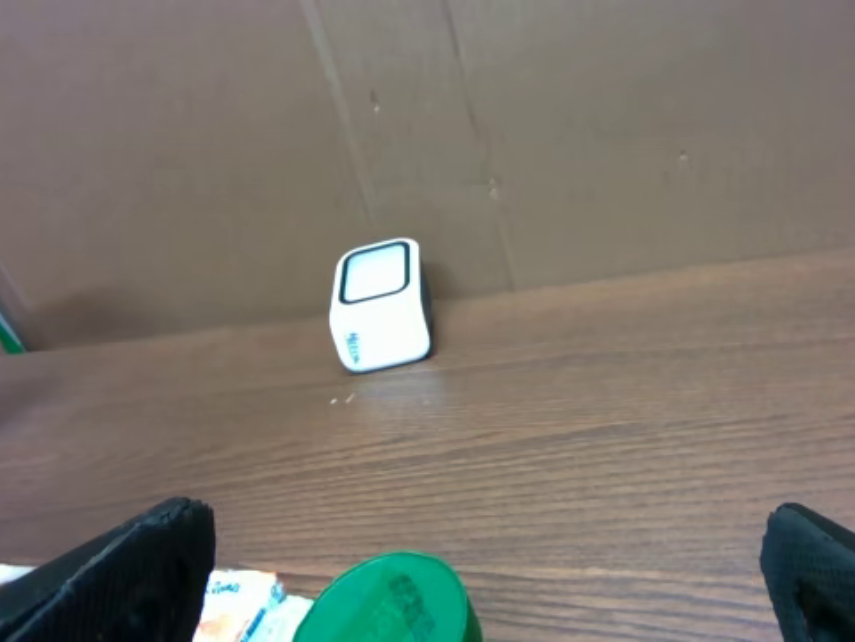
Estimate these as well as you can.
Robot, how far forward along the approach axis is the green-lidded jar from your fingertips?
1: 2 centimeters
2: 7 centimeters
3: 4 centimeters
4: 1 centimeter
2
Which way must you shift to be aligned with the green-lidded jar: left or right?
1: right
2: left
2
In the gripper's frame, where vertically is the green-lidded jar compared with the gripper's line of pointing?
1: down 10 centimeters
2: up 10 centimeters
1
